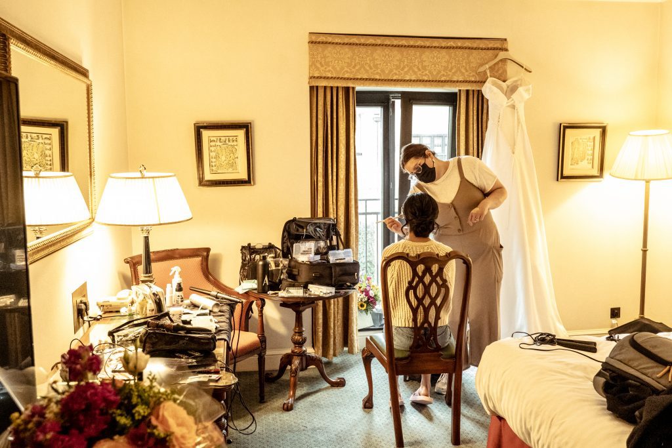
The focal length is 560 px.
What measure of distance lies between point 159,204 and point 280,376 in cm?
171

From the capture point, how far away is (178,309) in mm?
2377

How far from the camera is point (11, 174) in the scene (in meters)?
1.25

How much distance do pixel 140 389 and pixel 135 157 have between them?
3.12 metres

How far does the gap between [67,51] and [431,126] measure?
2742 millimetres

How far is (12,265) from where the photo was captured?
4.12 feet

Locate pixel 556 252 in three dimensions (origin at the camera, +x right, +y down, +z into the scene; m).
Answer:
(1.73, 0.22, 4.41)

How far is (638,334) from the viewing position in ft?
6.27

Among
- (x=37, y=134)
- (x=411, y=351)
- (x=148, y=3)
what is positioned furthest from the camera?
(x=148, y=3)

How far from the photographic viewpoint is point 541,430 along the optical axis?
75.7 inches

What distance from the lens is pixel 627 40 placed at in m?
4.32

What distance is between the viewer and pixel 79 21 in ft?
8.48

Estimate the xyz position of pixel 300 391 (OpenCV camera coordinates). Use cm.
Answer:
(-23, 108, 360)

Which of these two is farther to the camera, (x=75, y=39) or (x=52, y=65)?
(x=75, y=39)

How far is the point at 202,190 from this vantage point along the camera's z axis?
388 cm

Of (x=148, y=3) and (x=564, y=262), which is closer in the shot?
(x=148, y=3)

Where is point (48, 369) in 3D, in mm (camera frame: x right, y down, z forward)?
(-1021, 517, 1993)

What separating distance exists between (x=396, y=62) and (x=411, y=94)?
0.37 m

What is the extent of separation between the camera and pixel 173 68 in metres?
3.76

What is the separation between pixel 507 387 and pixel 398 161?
2.45m

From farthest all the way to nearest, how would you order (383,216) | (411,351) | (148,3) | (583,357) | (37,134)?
(383,216)
(148,3)
(411,351)
(583,357)
(37,134)

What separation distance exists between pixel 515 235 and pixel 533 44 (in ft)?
4.77

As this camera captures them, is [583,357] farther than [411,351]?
No
